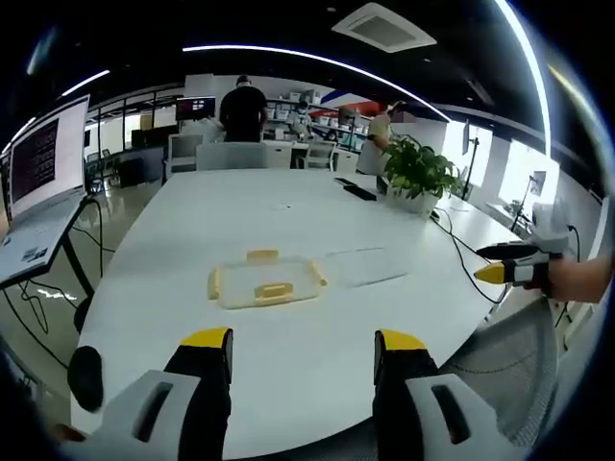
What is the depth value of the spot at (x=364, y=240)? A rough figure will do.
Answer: The camera is 21 in from the spot at (x=364, y=240).
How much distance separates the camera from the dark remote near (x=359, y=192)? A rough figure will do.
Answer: Maybe 35 in.
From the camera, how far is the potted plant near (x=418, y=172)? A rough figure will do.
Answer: Looks like 28 in.
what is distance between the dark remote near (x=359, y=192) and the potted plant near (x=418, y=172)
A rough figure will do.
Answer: About 11 in.
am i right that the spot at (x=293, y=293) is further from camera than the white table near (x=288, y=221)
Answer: no
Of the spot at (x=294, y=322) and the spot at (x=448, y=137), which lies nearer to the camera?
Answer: That would be the spot at (x=294, y=322).
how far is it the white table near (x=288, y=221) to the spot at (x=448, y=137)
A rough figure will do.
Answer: It comes to 261 in.
